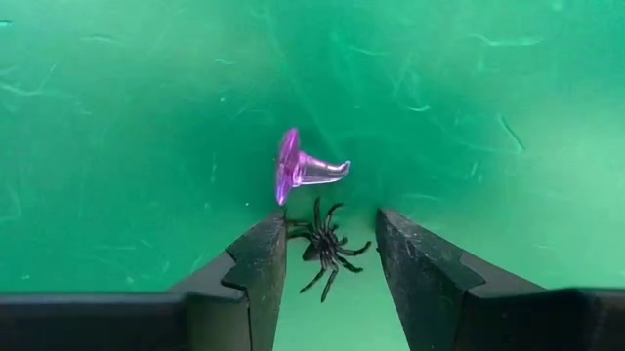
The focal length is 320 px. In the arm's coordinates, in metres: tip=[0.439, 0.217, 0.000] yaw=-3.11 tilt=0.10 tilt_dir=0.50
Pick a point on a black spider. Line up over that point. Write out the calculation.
Black spider: at (324, 249)
Where the gripper would land: (342, 228)
Error right in the image: about -0.005 m
Error up in the image: about -0.005 m
Image right, in the arm's axes = (cos(yaw), sin(yaw)) = (cos(-3.11), sin(-3.11)) = (-1.000, -0.032)
Image up, in the arm's axes = (-sin(yaw), cos(yaw)) = (0.032, -1.000)
Move = error right * image right + error up * image up = -0.005 * (-1.000, -0.032) + (-0.005) * (0.032, -1.000) = (0.005, 0.005) m
New position = tip + move = (0.439, 0.217) + (0.005, 0.005) = (0.444, 0.222) m
Distance to move = sqrt(0.005^2 + 0.005^2) = 0.007 m
Lined up before the move (within 0.02 m)? 0.007 < 0.02, so yes
